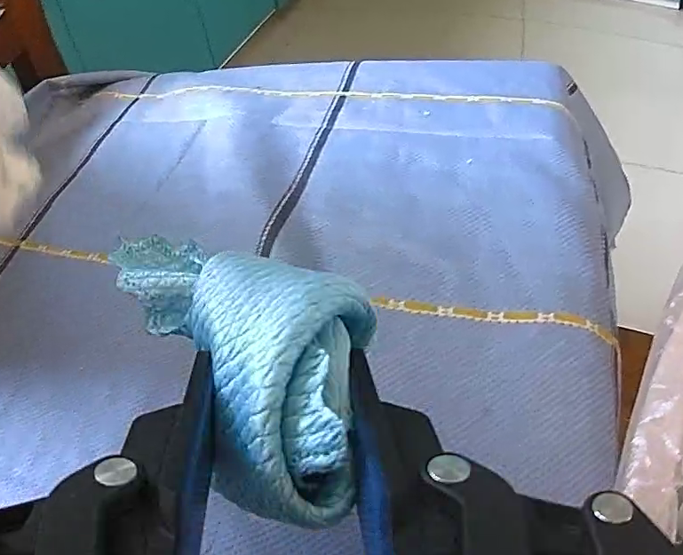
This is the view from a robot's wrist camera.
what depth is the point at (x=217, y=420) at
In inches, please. 4.1 in
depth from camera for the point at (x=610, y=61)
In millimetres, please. 1147 mm
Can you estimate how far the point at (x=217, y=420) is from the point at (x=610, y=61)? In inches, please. 53.7 in
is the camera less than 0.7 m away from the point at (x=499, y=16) no
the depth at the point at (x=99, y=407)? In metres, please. 0.208 m
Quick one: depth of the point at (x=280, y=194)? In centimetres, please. 28.1 cm
